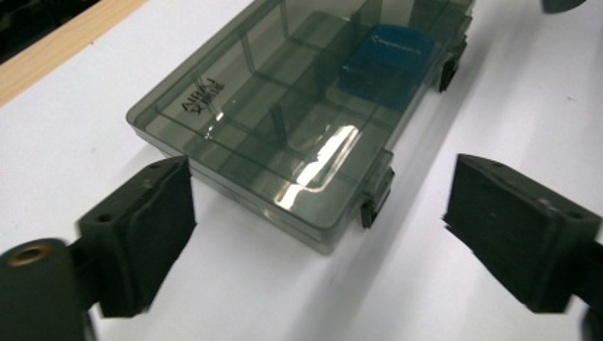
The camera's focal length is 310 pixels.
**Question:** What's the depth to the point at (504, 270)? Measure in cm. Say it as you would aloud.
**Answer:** eight centimetres

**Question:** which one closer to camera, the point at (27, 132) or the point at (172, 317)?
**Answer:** the point at (172, 317)

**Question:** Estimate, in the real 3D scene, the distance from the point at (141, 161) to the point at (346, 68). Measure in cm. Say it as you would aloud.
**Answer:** fifteen centimetres

